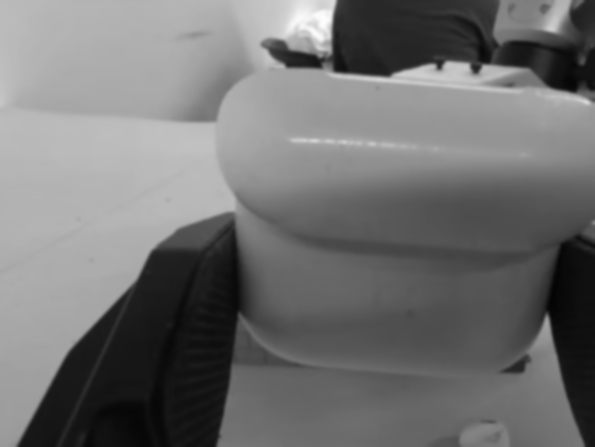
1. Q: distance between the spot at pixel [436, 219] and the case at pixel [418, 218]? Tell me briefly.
Approximately 0.002 m.
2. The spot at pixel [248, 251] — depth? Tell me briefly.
About 0.088 m from the camera.
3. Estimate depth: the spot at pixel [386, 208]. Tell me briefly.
Close to 0.074 m.
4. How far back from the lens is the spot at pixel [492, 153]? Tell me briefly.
It's roughly 0.071 m from the lens.
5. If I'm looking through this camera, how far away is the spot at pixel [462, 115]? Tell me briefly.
0.073 m.
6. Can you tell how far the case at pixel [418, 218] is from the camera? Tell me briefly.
About 0.074 m from the camera.
